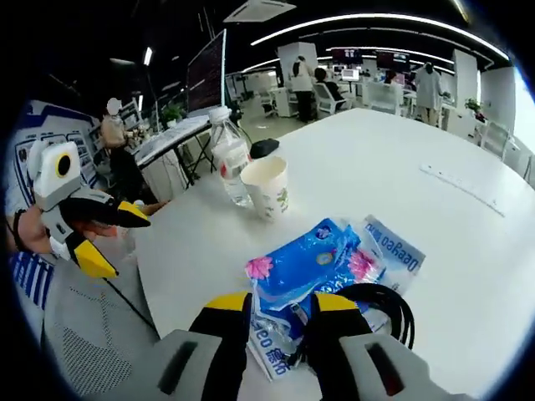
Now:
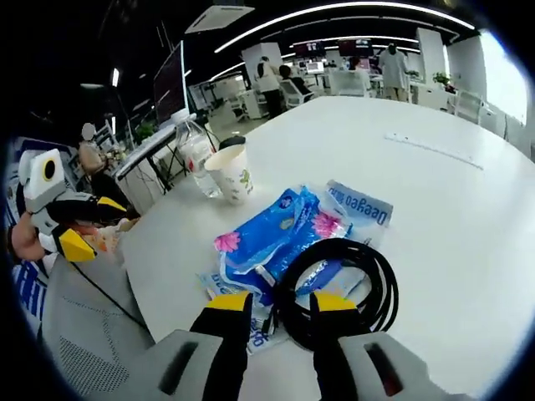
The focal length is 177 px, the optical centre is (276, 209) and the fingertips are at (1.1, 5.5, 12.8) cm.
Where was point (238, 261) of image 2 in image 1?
[271, 293]
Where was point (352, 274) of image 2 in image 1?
[376, 316]
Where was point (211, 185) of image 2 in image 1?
[241, 193]
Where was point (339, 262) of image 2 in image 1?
[368, 304]
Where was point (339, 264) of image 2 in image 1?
[367, 306]
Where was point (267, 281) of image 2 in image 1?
[301, 319]
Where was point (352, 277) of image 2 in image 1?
[376, 320]
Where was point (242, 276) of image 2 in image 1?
[276, 312]
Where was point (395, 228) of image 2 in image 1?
[423, 275]
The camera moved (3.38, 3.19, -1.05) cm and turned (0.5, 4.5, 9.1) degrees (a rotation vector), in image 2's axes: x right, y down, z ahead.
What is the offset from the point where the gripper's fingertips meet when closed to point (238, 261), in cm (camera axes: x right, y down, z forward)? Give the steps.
Match in image 1: (271, 293)
Lens distortion: too large to triangulate
Estimated depth ≈ 16.6 cm
Right of the camera ≈ -3.7 cm
Down from the camera ≈ 5.2 cm
Offset = (right, down, depth) - fingertips = (-3.7, 5.2, 16.6) - (1.1, 5.5, 12.8) = (-4.8, -0.3, 3.8) cm
If I closed now, would that point be between the fingertips? no
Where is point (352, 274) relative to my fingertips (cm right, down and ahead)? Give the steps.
Match in image 1: (376, 316)
Lens distortion: too large to triangulate
Estimated depth ≈ 15.1 cm
Right of the camera ≈ 7.3 cm
Down from the camera ≈ 6.3 cm
Offset = (right, down, depth) - fingertips = (7.3, 6.3, 15.1) - (1.1, 5.5, 12.8) = (6.2, 0.8, 2.3) cm
If I closed now, would that point be between the fingertips? no
